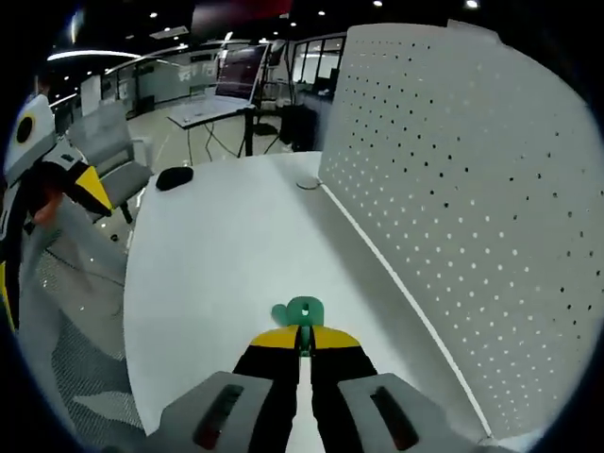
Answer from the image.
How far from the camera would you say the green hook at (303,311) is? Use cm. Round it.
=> About 12 centimetres.
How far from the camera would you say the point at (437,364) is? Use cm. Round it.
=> About 20 centimetres.
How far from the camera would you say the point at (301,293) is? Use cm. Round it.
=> About 26 centimetres.
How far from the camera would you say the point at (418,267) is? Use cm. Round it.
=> About 25 centimetres.
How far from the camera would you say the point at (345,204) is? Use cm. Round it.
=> About 39 centimetres.
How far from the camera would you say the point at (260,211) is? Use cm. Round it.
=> About 37 centimetres.
